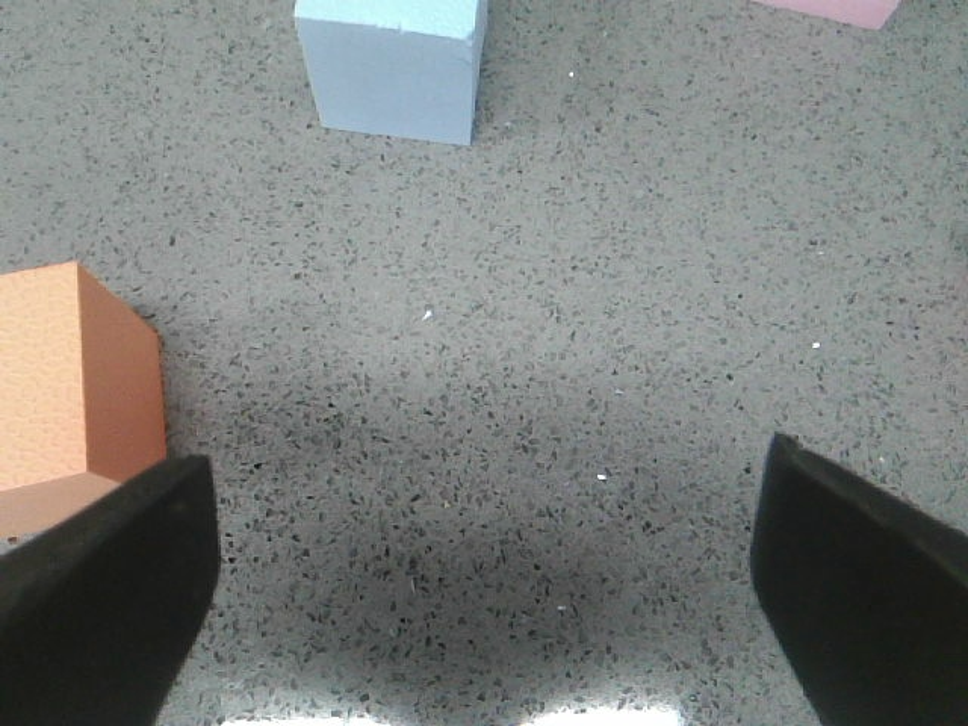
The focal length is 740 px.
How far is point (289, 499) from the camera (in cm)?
24.7
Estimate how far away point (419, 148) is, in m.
0.296
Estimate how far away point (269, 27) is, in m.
0.314
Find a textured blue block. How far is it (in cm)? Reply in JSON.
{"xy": [390, 64], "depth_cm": 25.8}
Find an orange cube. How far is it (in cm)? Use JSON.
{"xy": [82, 407], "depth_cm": 19.4}
